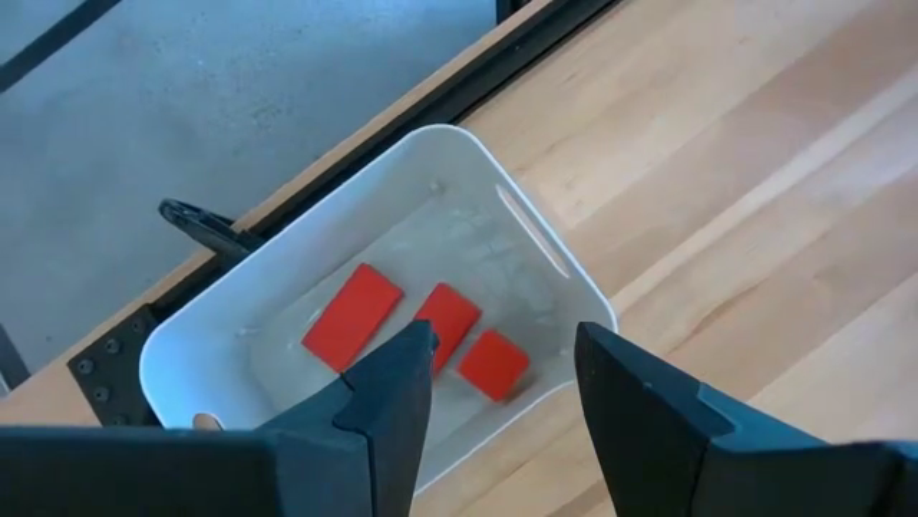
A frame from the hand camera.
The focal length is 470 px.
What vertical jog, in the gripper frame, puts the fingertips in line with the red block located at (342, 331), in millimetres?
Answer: down: 74
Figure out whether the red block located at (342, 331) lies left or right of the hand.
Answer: left
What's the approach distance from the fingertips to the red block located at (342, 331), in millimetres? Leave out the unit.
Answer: 145
